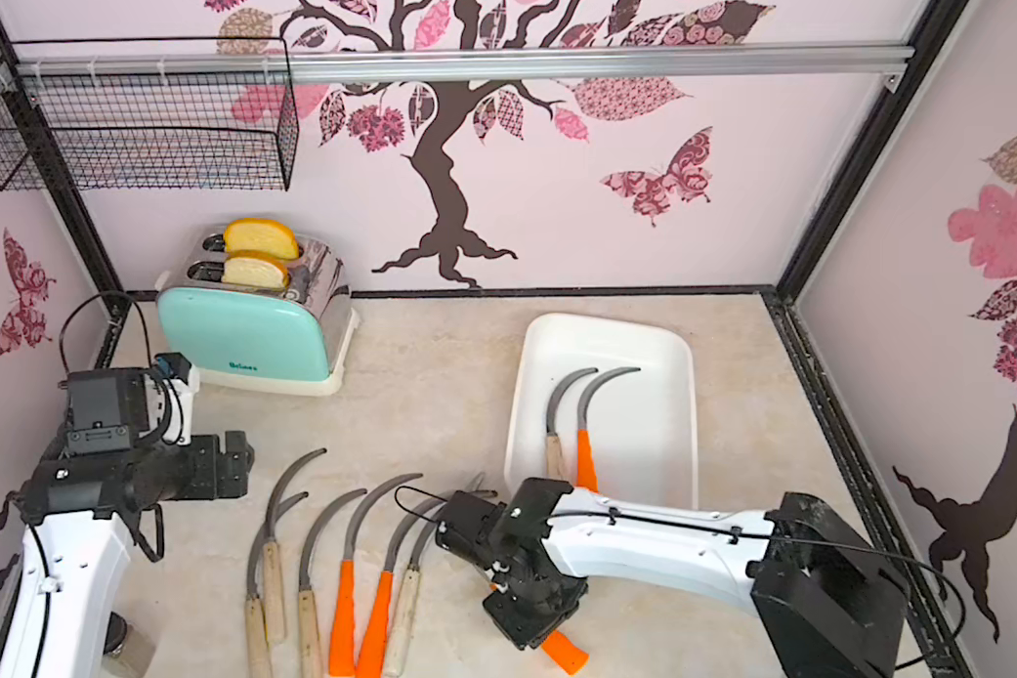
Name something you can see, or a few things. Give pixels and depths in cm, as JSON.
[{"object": "mint green toaster", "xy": [294, 339], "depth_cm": 101.1}, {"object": "yellow bread slice", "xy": [286, 247], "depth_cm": 103.5}, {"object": "pale bread slice", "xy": [245, 273], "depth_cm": 99.9}, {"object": "wooden handle sickle", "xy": [258, 647], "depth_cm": 84.5}]
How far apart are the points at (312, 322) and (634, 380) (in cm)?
51.5
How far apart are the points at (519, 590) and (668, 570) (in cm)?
20.1
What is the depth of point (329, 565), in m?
0.925
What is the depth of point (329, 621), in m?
0.876
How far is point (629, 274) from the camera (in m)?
1.279
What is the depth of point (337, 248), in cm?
122.3
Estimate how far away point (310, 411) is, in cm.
109.7
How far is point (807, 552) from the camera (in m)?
0.523
